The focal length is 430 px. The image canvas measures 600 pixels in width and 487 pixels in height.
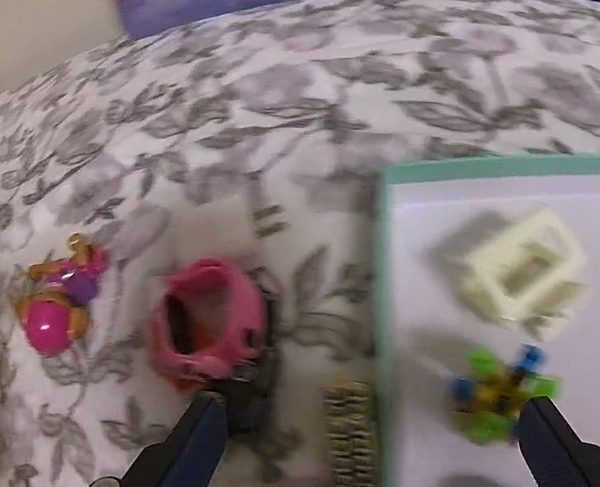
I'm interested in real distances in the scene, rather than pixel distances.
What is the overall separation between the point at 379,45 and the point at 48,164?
323 millimetres

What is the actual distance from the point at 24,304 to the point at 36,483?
11.0cm

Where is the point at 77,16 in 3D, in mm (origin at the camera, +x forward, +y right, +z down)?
(476, -324, -322)

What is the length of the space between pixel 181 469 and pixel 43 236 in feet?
0.983

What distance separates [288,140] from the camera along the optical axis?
267 millimetres

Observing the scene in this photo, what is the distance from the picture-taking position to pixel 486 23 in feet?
0.992

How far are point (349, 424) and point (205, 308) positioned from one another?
0.103m

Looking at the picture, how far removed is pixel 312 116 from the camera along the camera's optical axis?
11.13 inches

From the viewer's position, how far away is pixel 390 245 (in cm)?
21.1

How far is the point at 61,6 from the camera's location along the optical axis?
461 mm

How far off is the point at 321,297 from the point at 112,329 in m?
0.131

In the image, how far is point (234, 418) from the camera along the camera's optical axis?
16.3 cm

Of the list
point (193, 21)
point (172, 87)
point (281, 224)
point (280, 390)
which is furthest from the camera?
point (193, 21)

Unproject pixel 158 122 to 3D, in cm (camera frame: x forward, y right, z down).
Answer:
(30.8, -11.2, -9.5)

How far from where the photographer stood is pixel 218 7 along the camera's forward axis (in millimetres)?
413

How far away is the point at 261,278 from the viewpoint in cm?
22.5

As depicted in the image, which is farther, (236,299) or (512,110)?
(512,110)

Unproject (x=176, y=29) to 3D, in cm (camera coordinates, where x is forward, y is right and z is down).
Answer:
(43.2, -15.0, -24.8)

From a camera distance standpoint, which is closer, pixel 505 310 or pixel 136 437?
pixel 505 310

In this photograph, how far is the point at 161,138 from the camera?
30.9 cm

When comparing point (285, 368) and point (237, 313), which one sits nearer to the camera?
point (237, 313)

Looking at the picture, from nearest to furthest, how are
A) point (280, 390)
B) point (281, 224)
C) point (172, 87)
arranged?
point (280, 390) < point (281, 224) < point (172, 87)

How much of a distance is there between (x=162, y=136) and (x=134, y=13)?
24.8 centimetres
